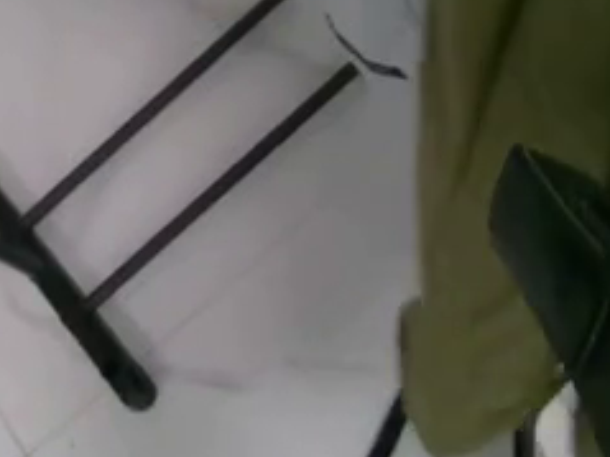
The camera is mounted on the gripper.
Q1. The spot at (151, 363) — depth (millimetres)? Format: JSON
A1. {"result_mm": 967}

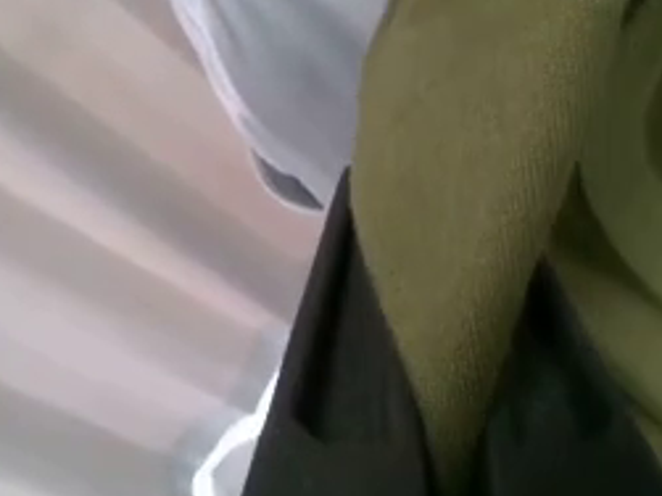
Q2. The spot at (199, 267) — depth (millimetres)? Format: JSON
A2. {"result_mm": 1383}

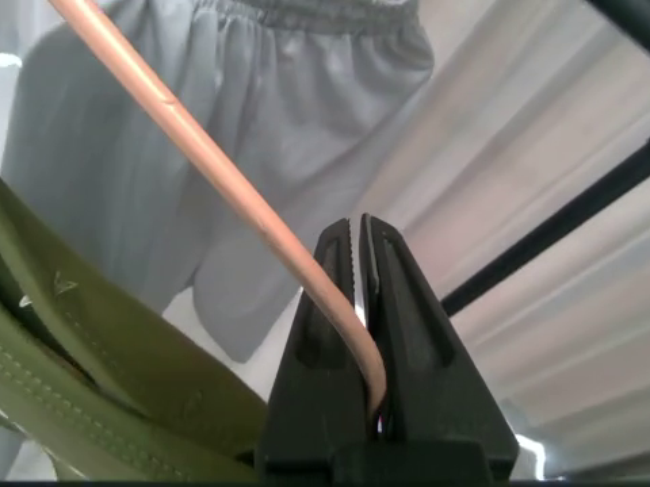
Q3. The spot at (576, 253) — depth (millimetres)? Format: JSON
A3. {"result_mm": 1077}

